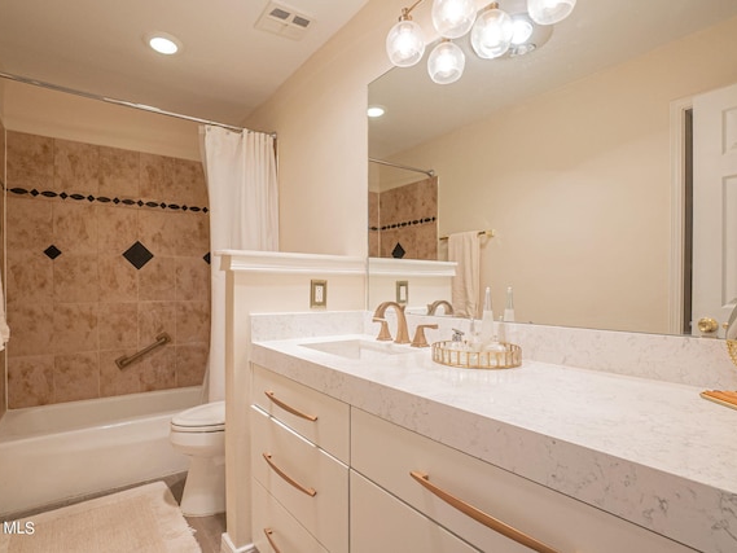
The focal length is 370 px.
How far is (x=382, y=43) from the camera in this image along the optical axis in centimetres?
178

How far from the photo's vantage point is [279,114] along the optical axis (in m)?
2.66

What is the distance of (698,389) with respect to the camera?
873 mm

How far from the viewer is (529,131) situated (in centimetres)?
126

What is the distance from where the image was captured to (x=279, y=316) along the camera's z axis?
158 centimetres

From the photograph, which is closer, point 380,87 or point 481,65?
point 481,65

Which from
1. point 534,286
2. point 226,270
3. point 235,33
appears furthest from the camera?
point 235,33

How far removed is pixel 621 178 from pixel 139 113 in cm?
333

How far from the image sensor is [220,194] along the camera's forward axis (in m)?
2.46

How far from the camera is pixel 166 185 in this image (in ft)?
10.0

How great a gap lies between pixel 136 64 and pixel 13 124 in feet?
3.42

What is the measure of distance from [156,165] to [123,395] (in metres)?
1.85

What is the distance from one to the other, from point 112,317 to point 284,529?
7.80 feet

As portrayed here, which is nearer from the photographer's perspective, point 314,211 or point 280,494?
point 280,494

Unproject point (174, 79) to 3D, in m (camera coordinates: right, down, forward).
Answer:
(-1.32, -1.33, 2.50)

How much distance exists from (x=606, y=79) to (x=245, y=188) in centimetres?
207

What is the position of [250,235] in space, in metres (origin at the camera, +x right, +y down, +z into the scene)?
(-0.80, -0.28, 2.51)

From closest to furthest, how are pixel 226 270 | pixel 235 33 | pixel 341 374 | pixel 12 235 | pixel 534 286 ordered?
pixel 341 374
pixel 534 286
pixel 226 270
pixel 235 33
pixel 12 235

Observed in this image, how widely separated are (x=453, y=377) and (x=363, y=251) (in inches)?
40.7

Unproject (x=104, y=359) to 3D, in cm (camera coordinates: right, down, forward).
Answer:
(-201, 63, 279)

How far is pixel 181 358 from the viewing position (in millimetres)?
3097

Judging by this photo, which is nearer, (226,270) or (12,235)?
(226,270)

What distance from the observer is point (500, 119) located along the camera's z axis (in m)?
1.34
